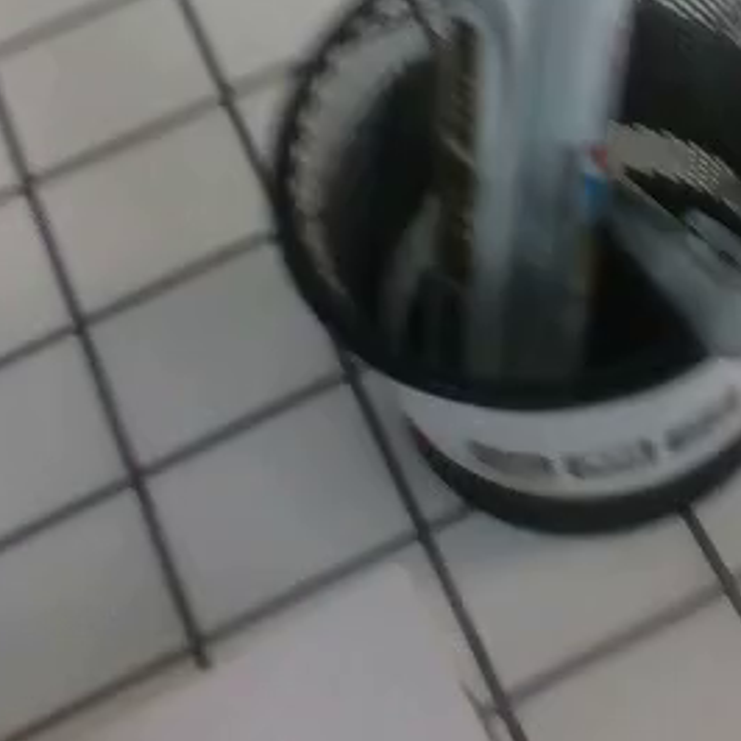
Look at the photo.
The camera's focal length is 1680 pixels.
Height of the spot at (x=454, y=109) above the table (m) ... 0.087
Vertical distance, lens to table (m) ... 0.328
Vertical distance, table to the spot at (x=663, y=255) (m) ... 0.092
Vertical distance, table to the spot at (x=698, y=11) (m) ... 0.089
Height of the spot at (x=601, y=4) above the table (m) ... 0.101
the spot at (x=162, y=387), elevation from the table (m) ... 0.000
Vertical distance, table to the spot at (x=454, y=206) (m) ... 0.075
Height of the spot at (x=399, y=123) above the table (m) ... 0.079
